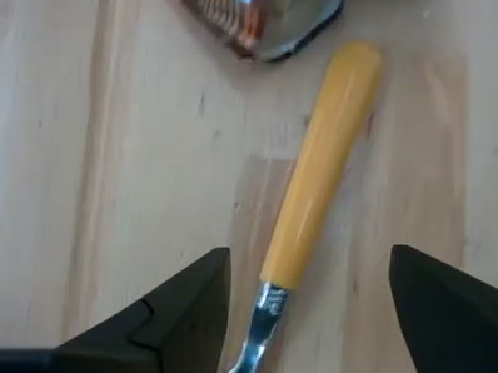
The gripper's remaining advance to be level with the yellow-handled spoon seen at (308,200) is thirty-five millimetres.
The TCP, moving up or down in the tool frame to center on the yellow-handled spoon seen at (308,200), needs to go four millimetres up.
